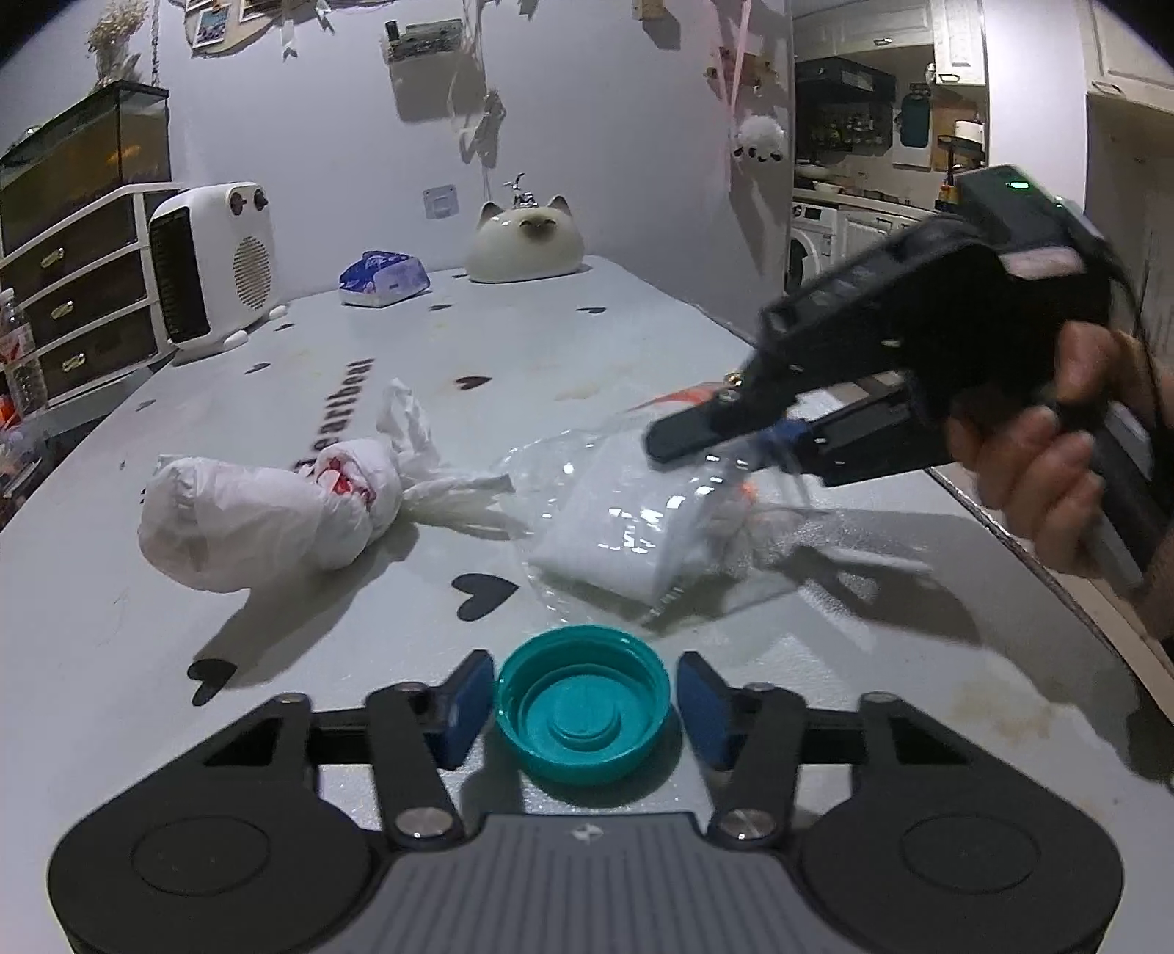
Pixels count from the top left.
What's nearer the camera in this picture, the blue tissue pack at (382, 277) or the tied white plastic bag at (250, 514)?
The tied white plastic bag.
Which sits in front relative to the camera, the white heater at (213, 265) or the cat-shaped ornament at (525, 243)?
The white heater.
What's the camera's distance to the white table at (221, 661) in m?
Around 0.180 m.
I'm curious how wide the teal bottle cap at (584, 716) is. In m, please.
Around 0.046 m.
